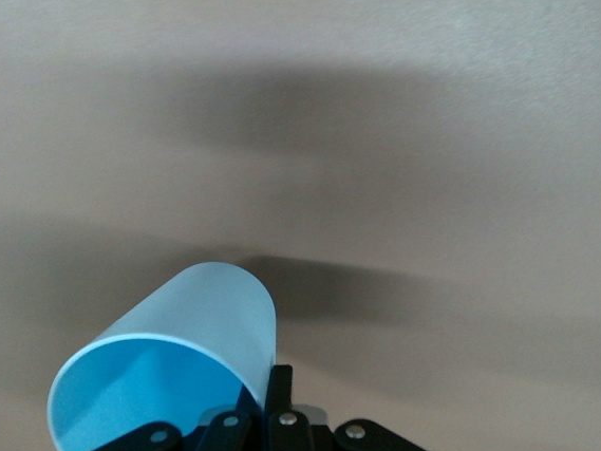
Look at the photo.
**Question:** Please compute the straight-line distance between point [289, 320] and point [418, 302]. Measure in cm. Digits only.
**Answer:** 7.1

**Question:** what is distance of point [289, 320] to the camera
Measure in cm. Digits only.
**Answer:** 22.9

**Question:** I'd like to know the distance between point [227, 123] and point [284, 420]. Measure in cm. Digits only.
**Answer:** 13.7

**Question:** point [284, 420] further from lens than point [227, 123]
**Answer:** No

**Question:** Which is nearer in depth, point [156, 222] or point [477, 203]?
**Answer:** point [477, 203]

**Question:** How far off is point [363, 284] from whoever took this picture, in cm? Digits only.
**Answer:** 21.2

